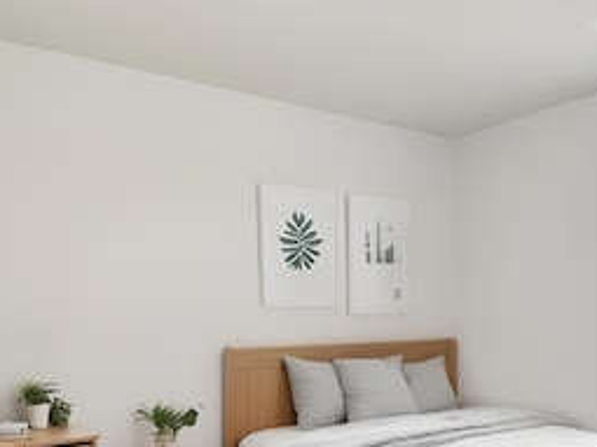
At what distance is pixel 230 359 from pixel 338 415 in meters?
0.63

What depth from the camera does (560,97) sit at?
3828 millimetres

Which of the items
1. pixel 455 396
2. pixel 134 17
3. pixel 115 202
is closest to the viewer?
pixel 134 17

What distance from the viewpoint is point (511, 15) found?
2.83 meters

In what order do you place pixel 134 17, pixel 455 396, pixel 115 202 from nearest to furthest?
pixel 134 17 < pixel 115 202 < pixel 455 396

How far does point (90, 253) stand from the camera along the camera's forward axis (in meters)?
3.64

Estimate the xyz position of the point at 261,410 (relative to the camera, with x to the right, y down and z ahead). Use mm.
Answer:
(-181, 998, 3858)

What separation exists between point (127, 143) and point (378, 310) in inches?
65.7

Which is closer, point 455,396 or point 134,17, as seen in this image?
point 134,17

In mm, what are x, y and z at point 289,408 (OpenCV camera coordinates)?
(-36, 1009, 3927)

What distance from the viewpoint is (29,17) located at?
325 cm

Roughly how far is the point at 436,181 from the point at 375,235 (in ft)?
2.08

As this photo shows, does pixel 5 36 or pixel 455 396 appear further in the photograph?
pixel 455 396

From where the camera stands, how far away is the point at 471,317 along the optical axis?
4494mm

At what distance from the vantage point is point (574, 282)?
12.3 ft

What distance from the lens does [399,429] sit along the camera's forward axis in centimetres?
329

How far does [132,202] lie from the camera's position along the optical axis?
3.75 metres

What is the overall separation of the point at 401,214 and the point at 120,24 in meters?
1.99

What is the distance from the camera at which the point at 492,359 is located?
4.28 metres

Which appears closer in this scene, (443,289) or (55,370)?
(55,370)

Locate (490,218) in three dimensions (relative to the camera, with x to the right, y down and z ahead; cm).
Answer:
(121, -3, 442)

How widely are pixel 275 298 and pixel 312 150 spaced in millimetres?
883

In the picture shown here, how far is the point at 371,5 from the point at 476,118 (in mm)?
1654
